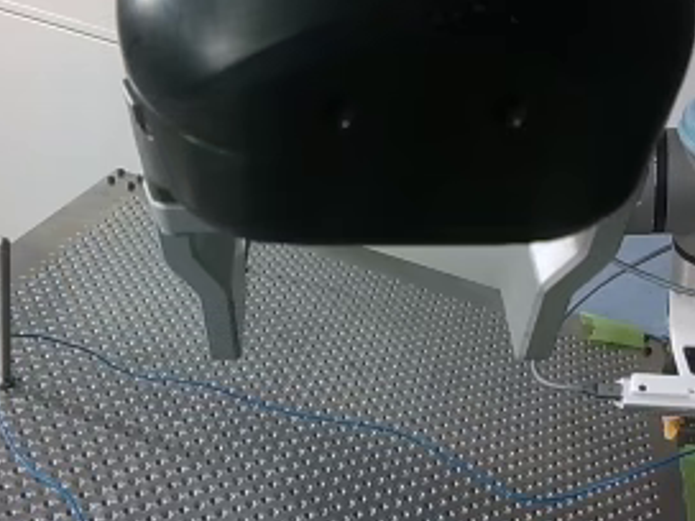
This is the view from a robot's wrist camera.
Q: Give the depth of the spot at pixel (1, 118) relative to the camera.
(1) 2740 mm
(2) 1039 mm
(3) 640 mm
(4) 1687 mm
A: 4
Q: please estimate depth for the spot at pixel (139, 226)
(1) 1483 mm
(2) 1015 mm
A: 2
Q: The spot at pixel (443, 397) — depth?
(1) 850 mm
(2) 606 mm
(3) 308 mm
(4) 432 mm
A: 1
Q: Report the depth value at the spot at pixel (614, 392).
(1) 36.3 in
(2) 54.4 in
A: 1
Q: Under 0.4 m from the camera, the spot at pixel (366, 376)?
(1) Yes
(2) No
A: 2
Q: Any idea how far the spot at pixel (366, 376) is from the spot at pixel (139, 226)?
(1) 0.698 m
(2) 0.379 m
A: 2
